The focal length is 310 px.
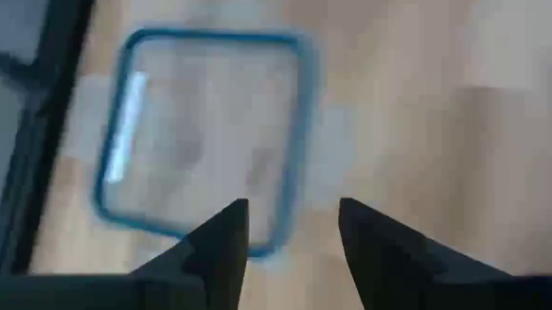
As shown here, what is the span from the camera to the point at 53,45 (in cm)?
32.2

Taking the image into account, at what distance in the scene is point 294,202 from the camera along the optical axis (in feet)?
0.741

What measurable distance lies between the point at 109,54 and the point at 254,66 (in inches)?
6.14

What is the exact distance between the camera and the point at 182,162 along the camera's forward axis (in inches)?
10.11

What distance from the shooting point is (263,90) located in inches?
9.84

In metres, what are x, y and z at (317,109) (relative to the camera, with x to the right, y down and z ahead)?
(0.031, -0.035, 0.235)

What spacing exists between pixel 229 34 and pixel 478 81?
0.643ft

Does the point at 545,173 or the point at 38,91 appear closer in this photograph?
the point at 545,173

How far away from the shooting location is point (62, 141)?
11.62 inches

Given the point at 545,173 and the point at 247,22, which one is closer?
the point at 545,173

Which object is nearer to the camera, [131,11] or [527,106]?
[527,106]

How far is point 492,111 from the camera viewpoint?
204 millimetres

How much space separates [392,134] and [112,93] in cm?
25.4

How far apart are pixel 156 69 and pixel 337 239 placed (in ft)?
0.714

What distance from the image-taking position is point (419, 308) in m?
0.062

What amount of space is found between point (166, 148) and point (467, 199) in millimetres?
230

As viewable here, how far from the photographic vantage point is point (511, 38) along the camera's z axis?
0.211m

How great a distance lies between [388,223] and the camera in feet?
0.276

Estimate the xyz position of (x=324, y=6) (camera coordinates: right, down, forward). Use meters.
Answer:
(0.039, -0.121, 0.251)

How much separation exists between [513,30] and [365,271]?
0.219 metres

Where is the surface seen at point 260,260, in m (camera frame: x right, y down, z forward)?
(-0.011, 0.078, 0.224)
